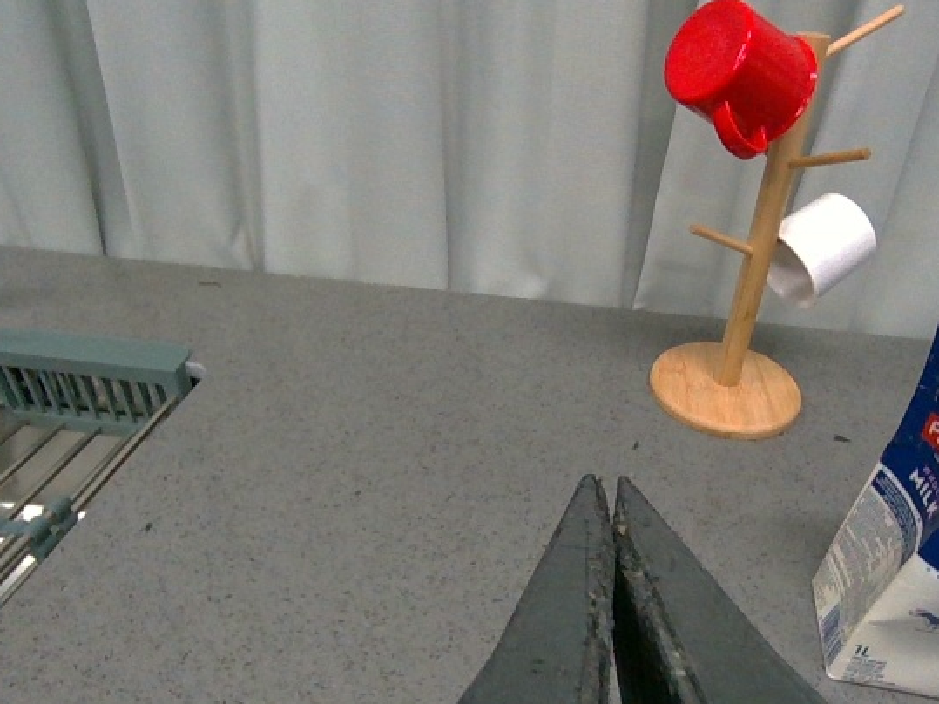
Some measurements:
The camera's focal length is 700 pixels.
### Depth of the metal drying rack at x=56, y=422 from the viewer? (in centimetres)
61.8

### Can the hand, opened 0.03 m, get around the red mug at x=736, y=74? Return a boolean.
false

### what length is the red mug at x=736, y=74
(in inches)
3.7

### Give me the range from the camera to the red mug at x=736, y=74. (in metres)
0.406

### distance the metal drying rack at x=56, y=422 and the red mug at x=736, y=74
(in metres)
0.625

